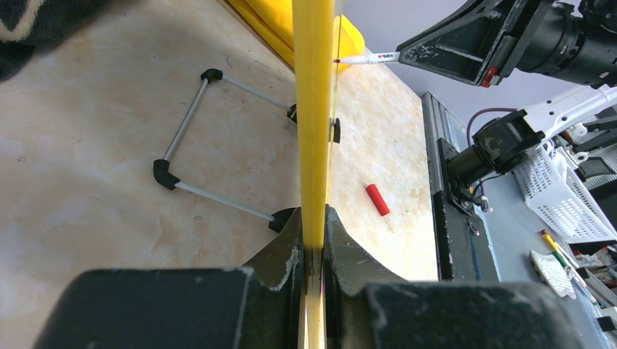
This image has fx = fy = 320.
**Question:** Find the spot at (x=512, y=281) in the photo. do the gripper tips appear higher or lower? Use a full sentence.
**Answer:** The gripper tips are higher in the photo.

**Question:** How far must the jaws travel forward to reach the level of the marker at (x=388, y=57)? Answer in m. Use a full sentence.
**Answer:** The axial distance from the jaws to the marker at (x=388, y=57) is 0.212 metres.

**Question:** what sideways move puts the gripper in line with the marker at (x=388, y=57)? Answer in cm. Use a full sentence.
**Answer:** To be in line with the marker at (x=388, y=57), the fingertips should slide 7.5 centimetres right.

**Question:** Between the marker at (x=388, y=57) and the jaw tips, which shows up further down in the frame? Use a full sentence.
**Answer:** In the frame, the jaw tips appear further down.

